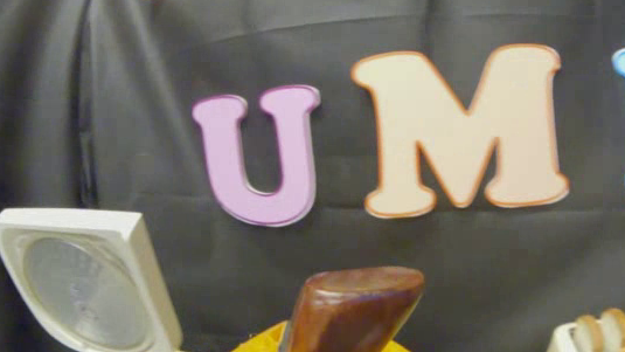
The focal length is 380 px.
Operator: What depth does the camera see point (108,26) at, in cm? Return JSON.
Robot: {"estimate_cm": 74.5}
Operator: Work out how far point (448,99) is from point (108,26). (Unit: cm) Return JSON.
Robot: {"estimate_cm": 79.1}
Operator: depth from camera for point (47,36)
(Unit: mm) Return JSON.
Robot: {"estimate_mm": 649}
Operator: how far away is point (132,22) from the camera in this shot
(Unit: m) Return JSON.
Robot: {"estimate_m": 0.755}
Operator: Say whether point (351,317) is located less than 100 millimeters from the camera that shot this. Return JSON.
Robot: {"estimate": true}
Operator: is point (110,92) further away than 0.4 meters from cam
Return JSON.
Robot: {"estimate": true}
